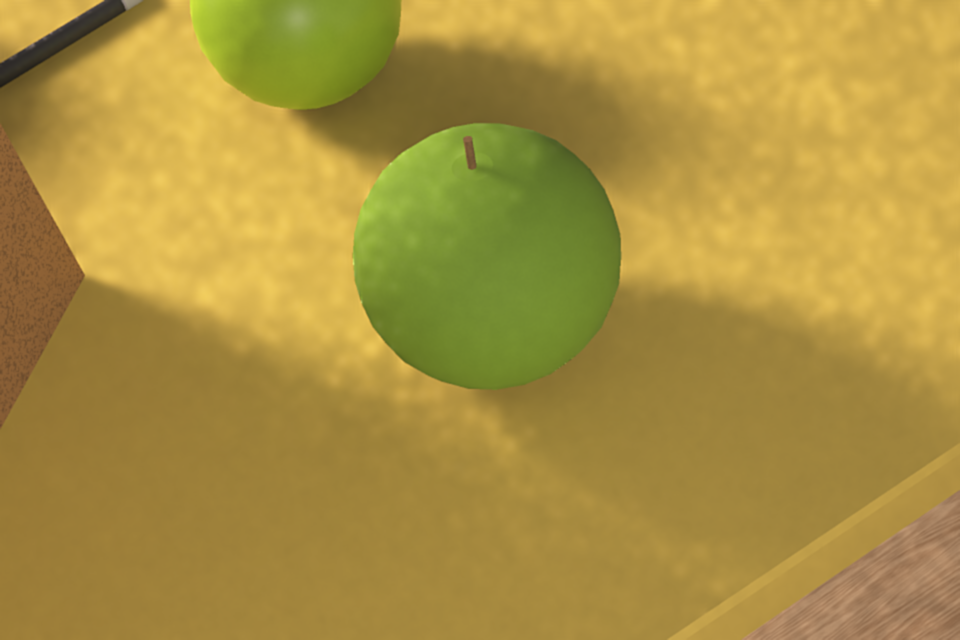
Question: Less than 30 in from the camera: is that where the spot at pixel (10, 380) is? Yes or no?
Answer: Yes.

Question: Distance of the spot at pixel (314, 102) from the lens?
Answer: Depth: 17.5 in.

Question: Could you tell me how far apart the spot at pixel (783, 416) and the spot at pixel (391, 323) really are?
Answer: Looks like 4.7 in.

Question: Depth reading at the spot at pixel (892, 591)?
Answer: I'd say 47.9 in.

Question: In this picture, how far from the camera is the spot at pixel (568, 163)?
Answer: That's 13.3 in.

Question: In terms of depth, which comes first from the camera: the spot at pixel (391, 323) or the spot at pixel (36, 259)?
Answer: The spot at pixel (391, 323) is the nearer one.

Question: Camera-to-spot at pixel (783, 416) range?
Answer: About 13.9 in.

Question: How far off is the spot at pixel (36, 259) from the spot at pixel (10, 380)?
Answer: I'd say 1.6 in.

